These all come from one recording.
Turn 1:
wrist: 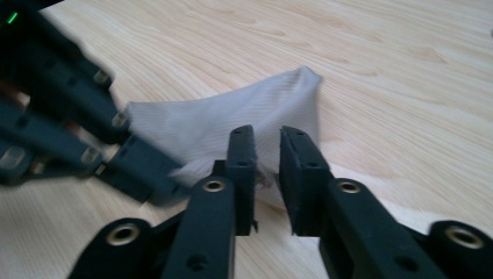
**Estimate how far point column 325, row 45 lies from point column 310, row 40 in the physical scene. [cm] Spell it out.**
Two centimetres

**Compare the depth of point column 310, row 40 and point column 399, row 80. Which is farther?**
Point column 310, row 40

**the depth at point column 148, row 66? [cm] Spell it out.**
Twenty-nine centimetres

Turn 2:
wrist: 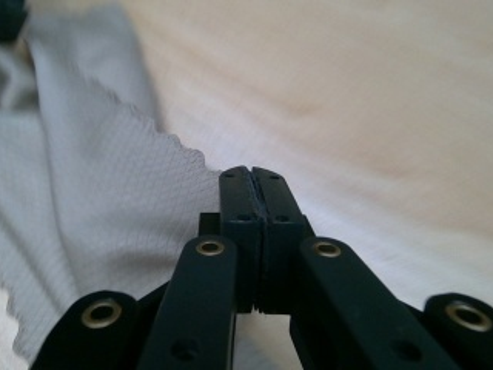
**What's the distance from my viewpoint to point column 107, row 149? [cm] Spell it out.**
Thirteen centimetres

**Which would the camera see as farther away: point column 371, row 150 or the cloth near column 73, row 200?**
Point column 371, row 150

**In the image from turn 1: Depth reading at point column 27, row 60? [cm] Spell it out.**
Eleven centimetres

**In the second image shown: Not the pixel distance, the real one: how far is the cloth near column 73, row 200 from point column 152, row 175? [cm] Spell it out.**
Three centimetres

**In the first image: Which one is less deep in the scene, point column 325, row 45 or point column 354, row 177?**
Point column 354, row 177

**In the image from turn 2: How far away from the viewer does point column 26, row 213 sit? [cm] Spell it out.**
Twelve centimetres

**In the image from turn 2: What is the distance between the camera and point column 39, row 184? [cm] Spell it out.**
Thirteen centimetres

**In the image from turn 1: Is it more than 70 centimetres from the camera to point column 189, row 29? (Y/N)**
N

